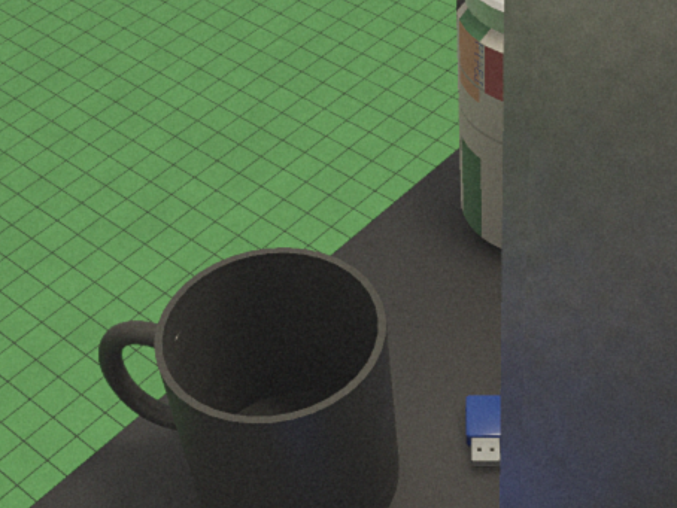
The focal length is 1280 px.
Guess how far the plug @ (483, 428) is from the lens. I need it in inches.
21.6 in.
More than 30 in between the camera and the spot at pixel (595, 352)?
No.
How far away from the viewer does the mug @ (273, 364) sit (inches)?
22.2 in.
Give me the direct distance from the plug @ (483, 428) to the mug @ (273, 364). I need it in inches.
3.8 in.
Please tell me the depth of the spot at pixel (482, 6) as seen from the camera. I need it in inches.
21.4 in.
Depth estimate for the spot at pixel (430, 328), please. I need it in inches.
23.7 in.
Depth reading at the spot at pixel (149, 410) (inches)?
21.5 in.
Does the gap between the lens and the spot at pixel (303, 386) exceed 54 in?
No.
